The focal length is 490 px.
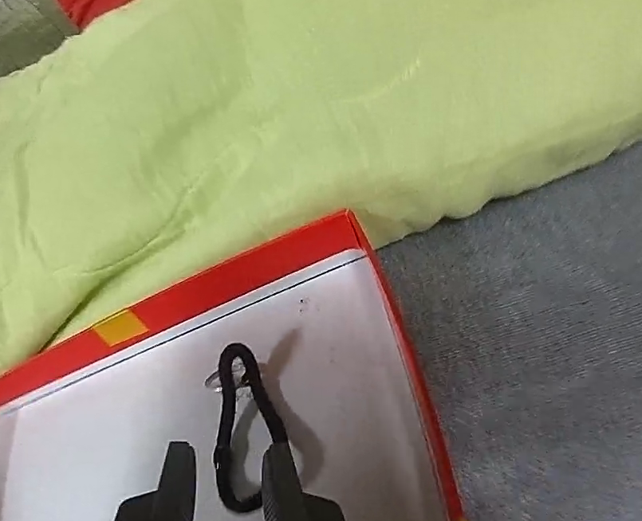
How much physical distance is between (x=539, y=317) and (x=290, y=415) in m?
0.105

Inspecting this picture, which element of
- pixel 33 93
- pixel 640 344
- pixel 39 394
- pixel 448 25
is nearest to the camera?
pixel 640 344

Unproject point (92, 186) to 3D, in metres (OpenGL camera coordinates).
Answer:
(-0.110, 0.039, -0.221)

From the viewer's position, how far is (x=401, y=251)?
21.9cm

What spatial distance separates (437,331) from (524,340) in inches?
1.39

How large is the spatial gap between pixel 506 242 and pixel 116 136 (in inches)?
7.48

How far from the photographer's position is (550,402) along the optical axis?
0.156 m

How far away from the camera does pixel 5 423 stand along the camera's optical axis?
0.242m

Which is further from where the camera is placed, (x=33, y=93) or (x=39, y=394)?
(x=33, y=93)

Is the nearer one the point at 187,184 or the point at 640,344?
the point at 640,344

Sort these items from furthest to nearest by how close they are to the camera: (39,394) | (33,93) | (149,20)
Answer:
1. (33,93)
2. (149,20)
3. (39,394)

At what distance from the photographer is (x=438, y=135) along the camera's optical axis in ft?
0.616

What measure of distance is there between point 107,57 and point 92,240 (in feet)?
0.399

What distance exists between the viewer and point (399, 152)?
0.191m

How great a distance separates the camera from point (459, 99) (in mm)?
186

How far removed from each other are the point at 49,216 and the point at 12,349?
3.15 inches

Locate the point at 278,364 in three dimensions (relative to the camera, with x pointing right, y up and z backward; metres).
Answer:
(-0.017, -0.043, -0.200)

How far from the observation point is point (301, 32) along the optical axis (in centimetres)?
22.4

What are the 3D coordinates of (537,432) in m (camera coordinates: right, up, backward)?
(0.078, -0.055, -0.151)

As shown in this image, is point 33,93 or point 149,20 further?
point 33,93

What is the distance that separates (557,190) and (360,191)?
0.096 m

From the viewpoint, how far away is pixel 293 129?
210 mm

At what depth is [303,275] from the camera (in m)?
0.218
